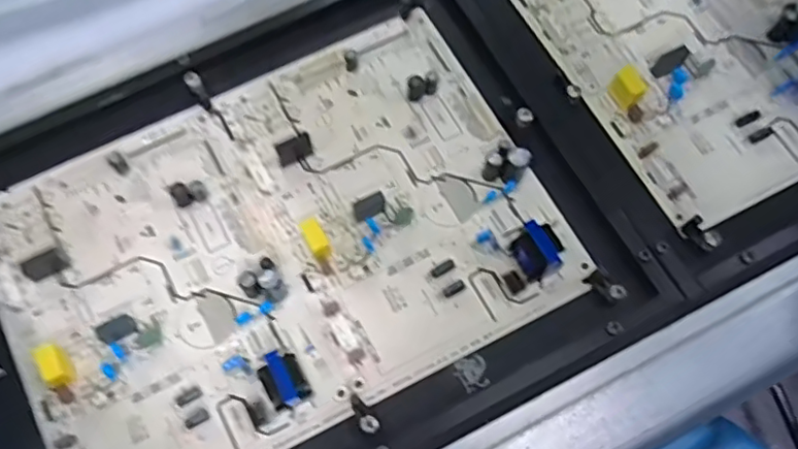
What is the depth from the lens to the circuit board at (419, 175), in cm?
33.6
